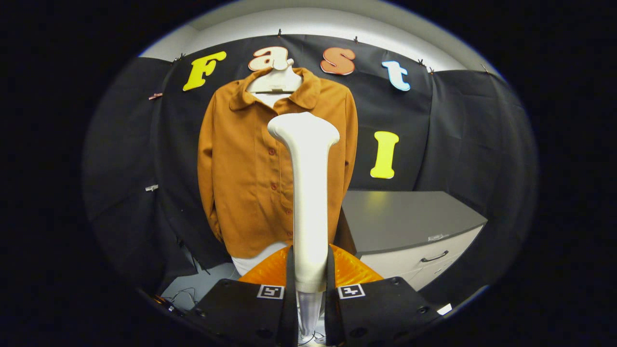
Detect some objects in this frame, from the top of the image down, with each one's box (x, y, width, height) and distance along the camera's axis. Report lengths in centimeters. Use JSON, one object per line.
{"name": "white mannequin torso", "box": [246, 59, 57, 49], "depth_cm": 34.3}
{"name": "yellow letter", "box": [370, 131, 29, 48], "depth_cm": 82.5}
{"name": "white mannequin torso", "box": [232, 242, 56, 34], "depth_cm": 42.8}

